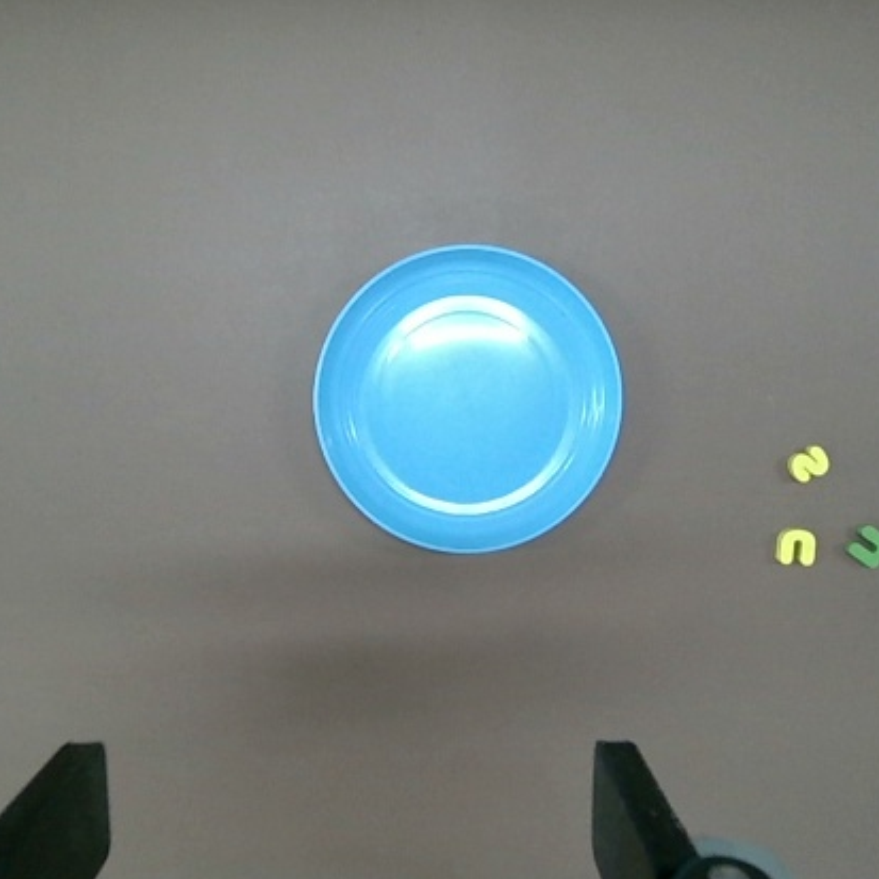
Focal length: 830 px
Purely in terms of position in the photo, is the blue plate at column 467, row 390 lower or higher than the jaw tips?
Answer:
higher
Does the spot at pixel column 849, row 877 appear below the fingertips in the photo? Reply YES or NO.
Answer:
YES
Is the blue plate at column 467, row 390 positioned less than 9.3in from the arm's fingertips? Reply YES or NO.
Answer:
NO
